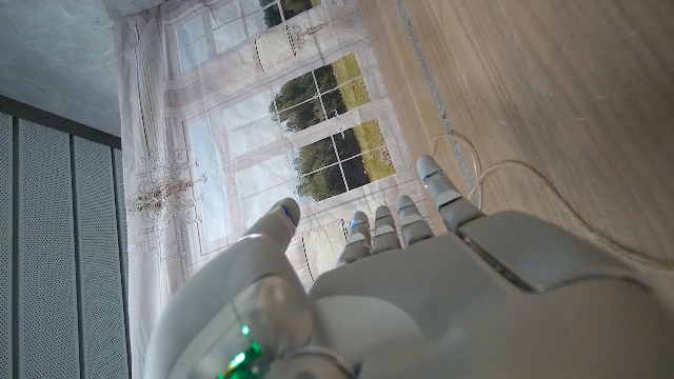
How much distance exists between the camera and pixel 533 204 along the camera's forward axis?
0.192 meters

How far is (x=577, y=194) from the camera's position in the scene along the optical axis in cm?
14.9

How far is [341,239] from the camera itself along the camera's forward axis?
0.570 m

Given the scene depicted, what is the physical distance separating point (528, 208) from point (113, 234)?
178.1cm

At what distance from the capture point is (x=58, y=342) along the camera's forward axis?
0.993 metres

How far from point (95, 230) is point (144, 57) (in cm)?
94.5

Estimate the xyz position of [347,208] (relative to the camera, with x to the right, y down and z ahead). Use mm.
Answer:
(38, 31, 582)

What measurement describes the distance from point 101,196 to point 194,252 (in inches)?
45.08

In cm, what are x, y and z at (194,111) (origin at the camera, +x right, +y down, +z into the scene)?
(-43.1, -24.3, 73.4)

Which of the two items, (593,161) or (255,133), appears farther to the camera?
(255,133)

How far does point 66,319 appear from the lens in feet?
3.397

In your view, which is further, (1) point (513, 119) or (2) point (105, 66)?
(2) point (105, 66)

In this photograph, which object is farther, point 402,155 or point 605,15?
point 402,155

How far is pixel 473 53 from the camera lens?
21.4 cm

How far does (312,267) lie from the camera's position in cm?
57.0

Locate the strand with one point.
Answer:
[542, 176]

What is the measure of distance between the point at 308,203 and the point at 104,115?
1485 millimetres

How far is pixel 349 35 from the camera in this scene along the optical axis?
666mm
